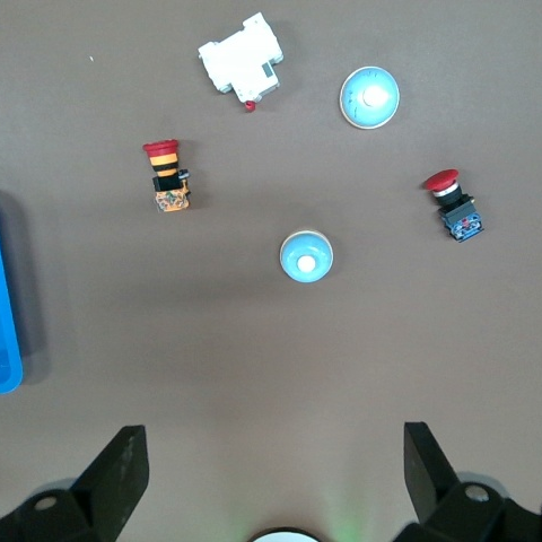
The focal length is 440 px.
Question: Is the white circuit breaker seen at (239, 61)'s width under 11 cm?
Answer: yes

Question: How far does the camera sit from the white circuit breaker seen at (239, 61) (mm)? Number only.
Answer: 443

